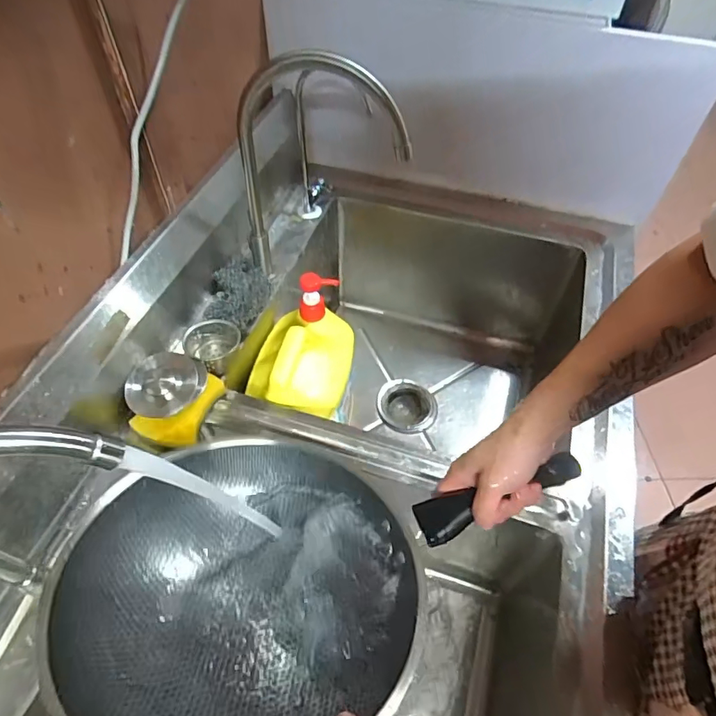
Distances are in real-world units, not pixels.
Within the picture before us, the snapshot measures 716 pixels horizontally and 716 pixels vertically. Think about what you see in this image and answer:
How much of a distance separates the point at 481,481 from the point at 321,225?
611mm

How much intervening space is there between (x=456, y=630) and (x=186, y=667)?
0.430 meters

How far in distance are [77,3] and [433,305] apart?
828mm

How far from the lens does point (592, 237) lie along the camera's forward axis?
31.86 inches

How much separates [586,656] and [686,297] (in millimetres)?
344

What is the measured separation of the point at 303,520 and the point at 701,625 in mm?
366

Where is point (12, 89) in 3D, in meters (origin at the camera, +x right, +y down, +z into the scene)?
(-0.319, -0.248, 0.459)

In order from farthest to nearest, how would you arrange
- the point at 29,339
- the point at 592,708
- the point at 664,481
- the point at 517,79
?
the point at 664,481 > the point at 517,79 > the point at 29,339 > the point at 592,708

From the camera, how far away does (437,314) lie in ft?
3.799

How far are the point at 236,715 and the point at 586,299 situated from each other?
0.687 metres

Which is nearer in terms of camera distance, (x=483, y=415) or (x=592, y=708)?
(x=592, y=708)

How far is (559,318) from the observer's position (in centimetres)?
92.9

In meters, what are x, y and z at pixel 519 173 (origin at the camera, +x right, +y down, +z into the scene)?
(0.272, -0.310, 0.836)

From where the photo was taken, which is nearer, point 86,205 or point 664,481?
point 86,205

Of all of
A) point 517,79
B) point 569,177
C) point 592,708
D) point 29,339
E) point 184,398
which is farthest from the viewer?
point 569,177

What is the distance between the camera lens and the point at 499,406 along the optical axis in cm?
94.7

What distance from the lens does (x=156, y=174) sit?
627 mm

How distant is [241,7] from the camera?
95.6cm

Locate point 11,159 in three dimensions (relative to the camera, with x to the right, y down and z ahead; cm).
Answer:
(-32.5, -18.6, 46.5)

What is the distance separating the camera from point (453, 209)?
87.4 cm

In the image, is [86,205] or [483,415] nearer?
[86,205]

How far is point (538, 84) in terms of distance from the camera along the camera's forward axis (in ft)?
2.410

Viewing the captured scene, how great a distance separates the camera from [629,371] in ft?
1.431
